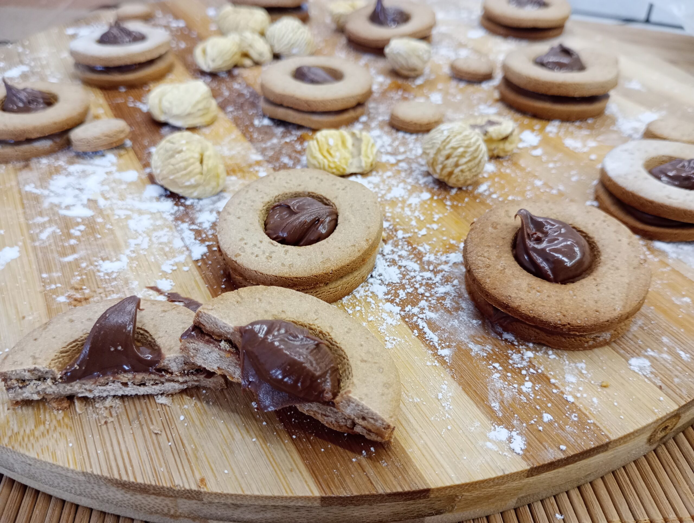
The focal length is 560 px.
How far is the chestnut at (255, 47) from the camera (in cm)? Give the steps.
Opposite edges: (240, 48), (271, 48)
Physical size ~ 1.7 cm
Apparent size = 271 - 240 = 31 px
Depth = focal length * physical size / apparent size = 560 * 1.7 / 31 = 30.7 cm
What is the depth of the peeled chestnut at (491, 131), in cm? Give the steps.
Opposite edges: (463, 121), (513, 121)
Physical size ~ 2.0 cm
Apparent size = 513 - 463 = 50 px
Depth = focal length * physical size / apparent size = 560 * 2.0 / 50 = 22.4 cm
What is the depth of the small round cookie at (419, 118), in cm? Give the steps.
Opposite edges: (390, 116), (443, 116)
Physical size ~ 2.4 cm
Apparent size = 443 - 390 = 53 px
Depth = focal length * physical size / apparent size = 560 * 2.4 / 53 = 25.4 cm
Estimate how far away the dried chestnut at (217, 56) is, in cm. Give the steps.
Opposite edges: (193, 54), (241, 54)
Physical size ~ 2.6 cm
Apparent size = 241 - 193 = 48 px
Depth = focal length * physical size / apparent size = 560 * 2.6 / 48 = 30.3 cm
